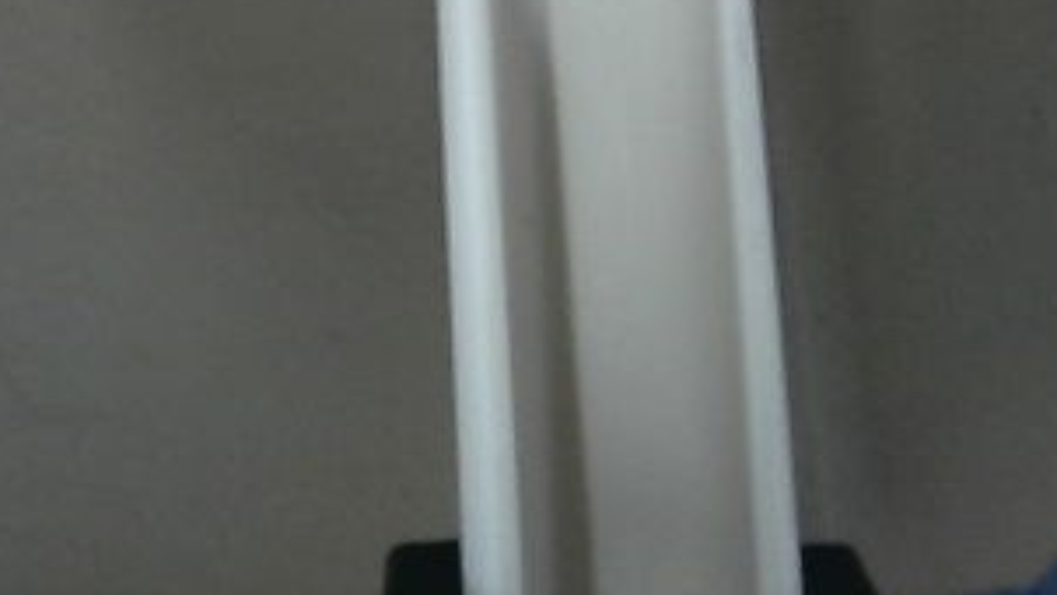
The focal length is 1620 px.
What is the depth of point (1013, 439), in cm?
25.4
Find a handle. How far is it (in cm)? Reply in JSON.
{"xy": [621, 414], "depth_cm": 14.9}
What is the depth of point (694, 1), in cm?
15.2
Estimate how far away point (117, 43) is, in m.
0.247
